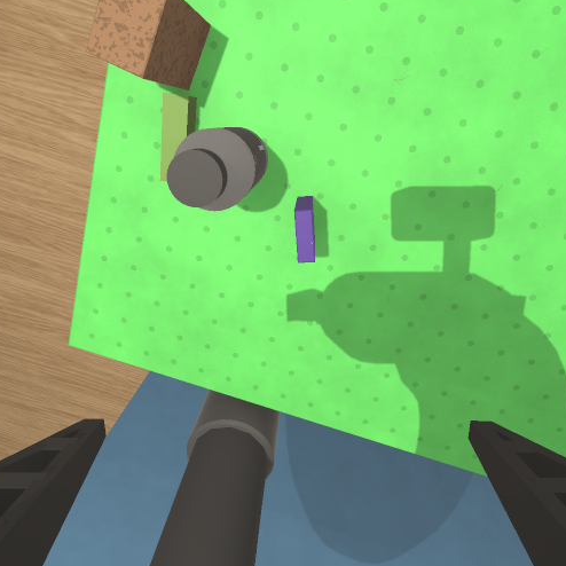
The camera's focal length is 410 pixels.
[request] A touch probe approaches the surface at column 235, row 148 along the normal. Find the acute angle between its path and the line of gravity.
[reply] About 66 deg.
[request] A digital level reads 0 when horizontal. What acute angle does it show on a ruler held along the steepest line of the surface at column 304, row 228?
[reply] About 0 deg.
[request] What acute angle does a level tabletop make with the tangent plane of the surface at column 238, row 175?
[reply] About 65 deg.
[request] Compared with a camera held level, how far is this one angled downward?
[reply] About 68 deg.
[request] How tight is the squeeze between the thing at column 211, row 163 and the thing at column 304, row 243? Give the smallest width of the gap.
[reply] About 33 mm.
